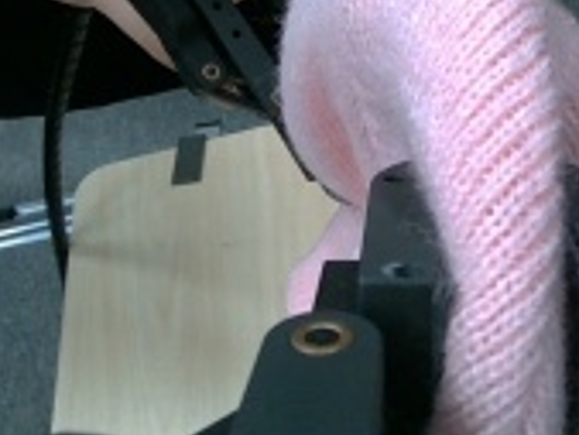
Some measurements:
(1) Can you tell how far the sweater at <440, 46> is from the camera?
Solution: The camera is 7.8 cm from the sweater at <440, 46>.
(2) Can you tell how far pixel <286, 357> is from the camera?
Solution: The camera is 7.0 cm from pixel <286, 357>.
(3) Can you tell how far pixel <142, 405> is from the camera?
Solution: The camera is 45.4 cm from pixel <142, 405>.
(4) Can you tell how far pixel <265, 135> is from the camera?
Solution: The camera is 55.3 cm from pixel <265, 135>.
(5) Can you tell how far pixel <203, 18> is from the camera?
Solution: The camera is 22.5 cm from pixel <203, 18>.
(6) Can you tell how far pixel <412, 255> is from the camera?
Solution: The camera is 8.1 cm from pixel <412, 255>.
